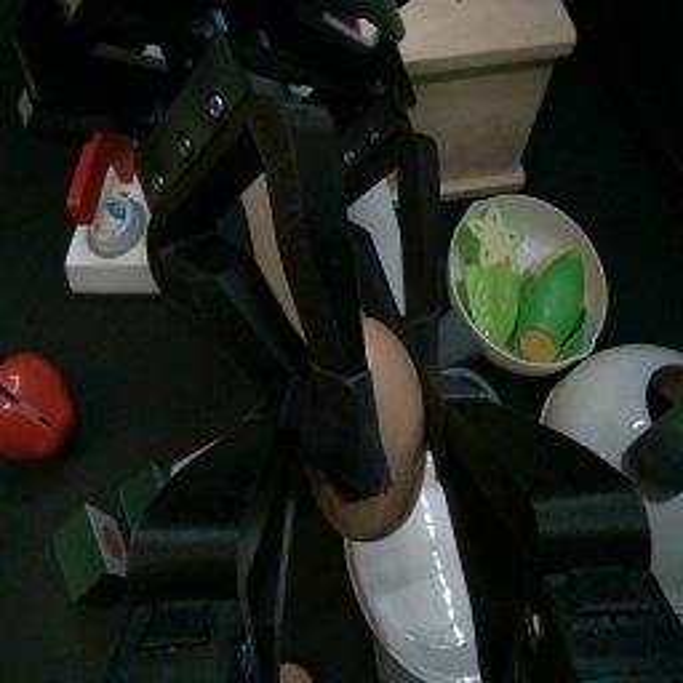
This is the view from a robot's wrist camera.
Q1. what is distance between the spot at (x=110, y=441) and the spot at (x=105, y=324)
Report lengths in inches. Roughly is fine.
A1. 3 inches.

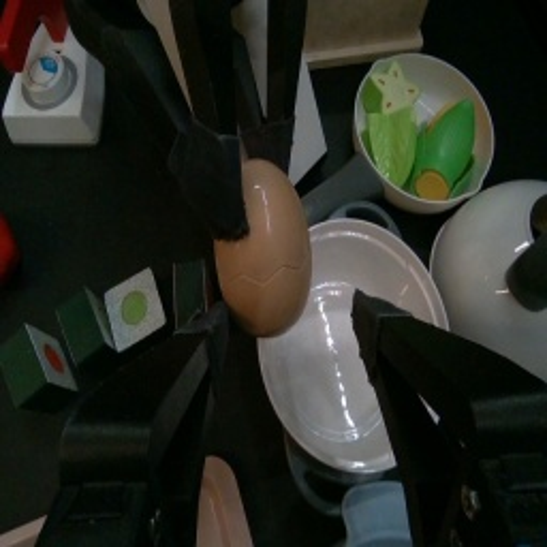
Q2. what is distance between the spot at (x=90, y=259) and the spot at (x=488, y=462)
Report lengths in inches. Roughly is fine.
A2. 11 inches.

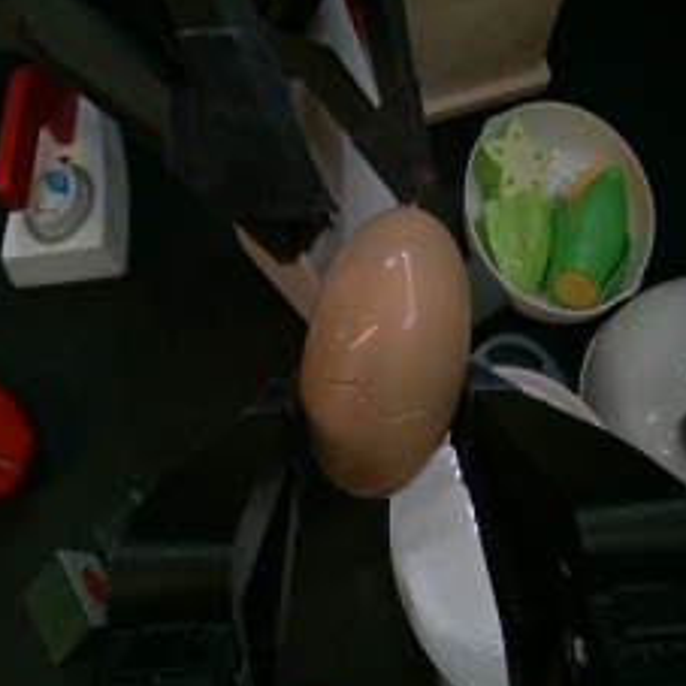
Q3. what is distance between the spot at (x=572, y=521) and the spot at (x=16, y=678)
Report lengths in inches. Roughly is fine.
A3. 12 inches.

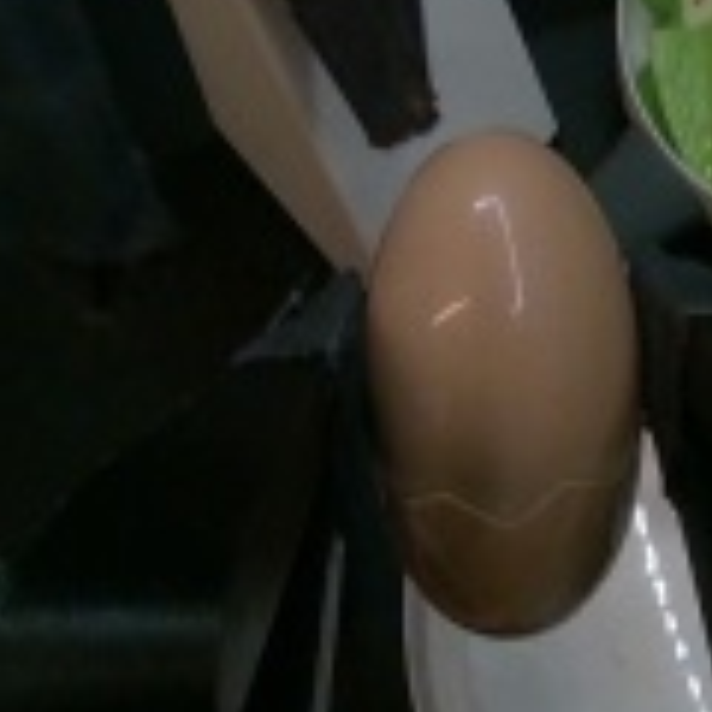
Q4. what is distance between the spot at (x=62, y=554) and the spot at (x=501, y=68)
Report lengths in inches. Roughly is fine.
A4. 9 inches.

